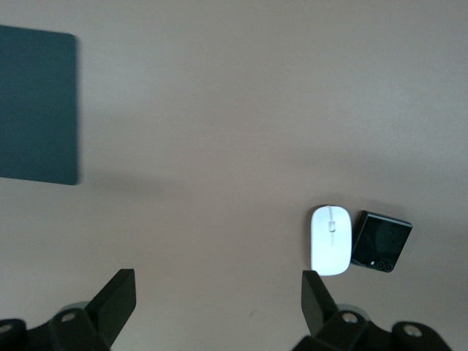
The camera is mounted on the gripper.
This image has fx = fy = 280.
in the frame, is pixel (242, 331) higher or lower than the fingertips Pixel (242, 331) is lower in the frame.
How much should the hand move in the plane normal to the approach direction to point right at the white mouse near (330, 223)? Move the gripper 0.147 m to the right and 0.024 m down.
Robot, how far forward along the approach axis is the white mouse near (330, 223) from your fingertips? 0.245 m along the approach axis.
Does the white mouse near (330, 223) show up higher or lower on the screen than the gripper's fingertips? In the image, the white mouse near (330, 223) appears higher than the gripper's fingertips.
